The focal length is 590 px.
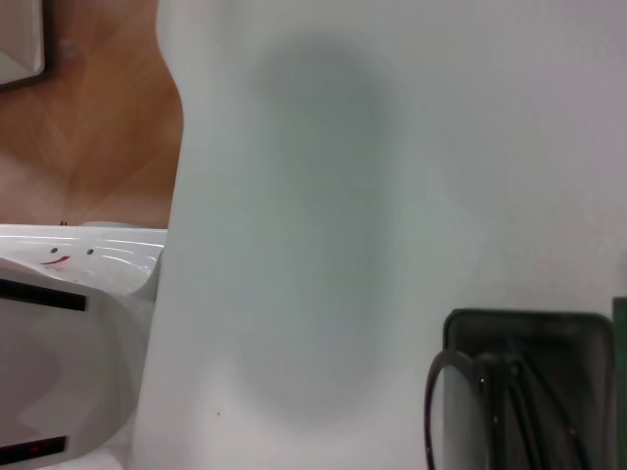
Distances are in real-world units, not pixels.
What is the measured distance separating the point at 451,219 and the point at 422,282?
0.032m

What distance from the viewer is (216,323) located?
28.2 centimetres

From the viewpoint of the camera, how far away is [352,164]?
0.285 m

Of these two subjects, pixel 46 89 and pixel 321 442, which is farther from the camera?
pixel 46 89

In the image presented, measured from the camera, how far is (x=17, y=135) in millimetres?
1052

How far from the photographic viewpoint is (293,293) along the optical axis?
27.9 cm

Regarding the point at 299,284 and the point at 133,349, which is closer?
the point at 299,284

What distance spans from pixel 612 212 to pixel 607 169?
0.064 ft

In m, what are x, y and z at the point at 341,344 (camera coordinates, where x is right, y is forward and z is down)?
(0.010, 0.272, 0.049)

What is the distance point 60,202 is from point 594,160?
92.4 cm

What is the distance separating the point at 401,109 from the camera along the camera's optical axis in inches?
11.28

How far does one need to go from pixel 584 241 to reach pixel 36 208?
0.958 m

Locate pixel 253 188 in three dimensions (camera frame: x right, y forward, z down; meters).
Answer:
(-0.033, 0.291, -0.024)

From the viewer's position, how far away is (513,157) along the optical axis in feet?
0.897

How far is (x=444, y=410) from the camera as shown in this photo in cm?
26.0

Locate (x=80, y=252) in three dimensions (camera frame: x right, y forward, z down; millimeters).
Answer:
(-317, 792, 20)

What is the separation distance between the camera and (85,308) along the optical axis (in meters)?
0.642

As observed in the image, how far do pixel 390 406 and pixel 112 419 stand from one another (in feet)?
1.627

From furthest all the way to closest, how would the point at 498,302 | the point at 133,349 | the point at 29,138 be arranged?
the point at 29,138, the point at 133,349, the point at 498,302

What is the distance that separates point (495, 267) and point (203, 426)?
0.496 ft

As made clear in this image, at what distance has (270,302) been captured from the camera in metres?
0.280

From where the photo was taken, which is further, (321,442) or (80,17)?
(80,17)

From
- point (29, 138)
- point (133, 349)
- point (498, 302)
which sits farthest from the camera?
point (29, 138)
